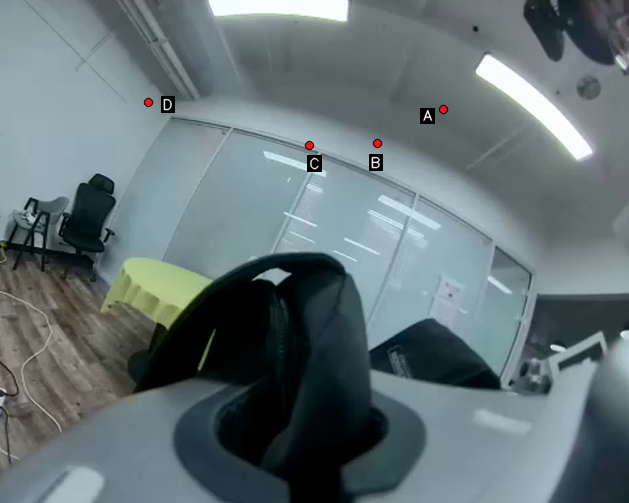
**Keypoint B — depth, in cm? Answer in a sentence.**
Keypoint B is at a depth of 211 centimeters.

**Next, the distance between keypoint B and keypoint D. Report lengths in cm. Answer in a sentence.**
Between keypoint B and keypoint D, the distance is 307 centimeters.

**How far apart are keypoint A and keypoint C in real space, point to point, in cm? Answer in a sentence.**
The segment joining keypoint A and keypoint C has a length of 188 centimeters.

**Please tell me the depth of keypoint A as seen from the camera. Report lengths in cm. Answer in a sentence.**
In this image, the depth of keypoint A is roughly 207 centimeters.

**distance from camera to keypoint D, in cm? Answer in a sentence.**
Keypoint D has a depth from the camera of 177 centimeters.

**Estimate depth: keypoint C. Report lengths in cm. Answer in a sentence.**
Keypoint C sits 206 centimeters from the camera.

